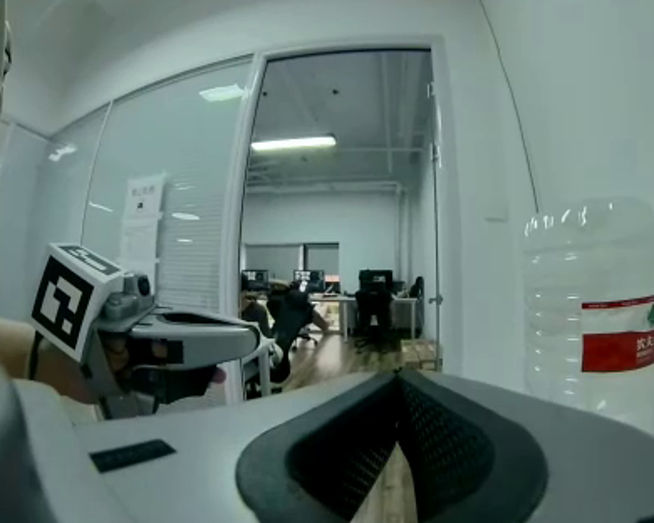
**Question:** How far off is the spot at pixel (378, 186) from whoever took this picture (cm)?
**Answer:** 435.5 cm

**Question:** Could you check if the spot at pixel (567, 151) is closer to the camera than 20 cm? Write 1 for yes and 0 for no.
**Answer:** 0

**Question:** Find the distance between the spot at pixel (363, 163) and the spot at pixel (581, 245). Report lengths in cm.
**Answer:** 429.9 cm

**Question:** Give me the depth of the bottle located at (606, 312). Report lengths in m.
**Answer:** 0.197 m

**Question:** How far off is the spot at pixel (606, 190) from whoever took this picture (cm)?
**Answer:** 31.8 cm

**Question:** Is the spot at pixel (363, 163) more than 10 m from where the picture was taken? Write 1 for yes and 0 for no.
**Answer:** 0

